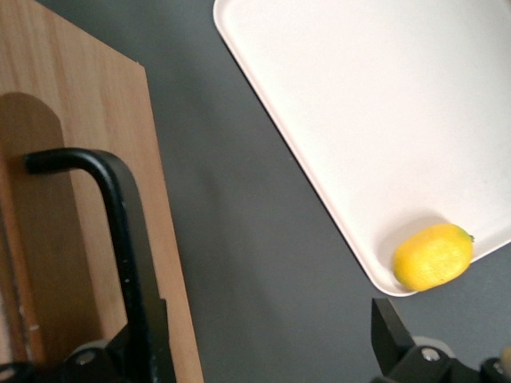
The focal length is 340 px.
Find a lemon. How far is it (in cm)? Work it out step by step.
Pixel: (431, 258)
Endpoints: (395, 276), (472, 237)
Size in pixels = sqrt((472 - 395)^2 + (276 - 237)^2) = 86 px
Physical size ≈ 8.3 cm
Depth = focal length * physical size / size in pixels = 340 * 8.3 / 86 = 32.8 cm
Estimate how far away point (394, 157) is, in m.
0.36
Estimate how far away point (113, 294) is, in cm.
15.1
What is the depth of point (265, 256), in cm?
39.0
